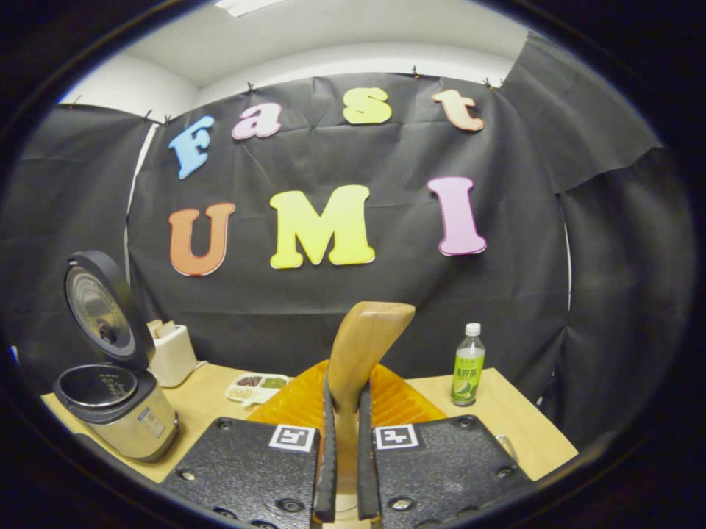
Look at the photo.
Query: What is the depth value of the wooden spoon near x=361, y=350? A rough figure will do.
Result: approximately 9 centimeters
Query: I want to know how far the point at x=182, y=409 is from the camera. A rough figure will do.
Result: approximately 33 centimeters
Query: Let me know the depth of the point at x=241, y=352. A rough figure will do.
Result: approximately 70 centimeters
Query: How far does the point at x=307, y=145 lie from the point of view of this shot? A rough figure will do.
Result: approximately 73 centimeters
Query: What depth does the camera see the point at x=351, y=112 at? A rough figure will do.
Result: approximately 72 centimeters
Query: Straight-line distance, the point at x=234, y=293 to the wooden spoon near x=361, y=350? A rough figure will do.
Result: approximately 75 centimeters
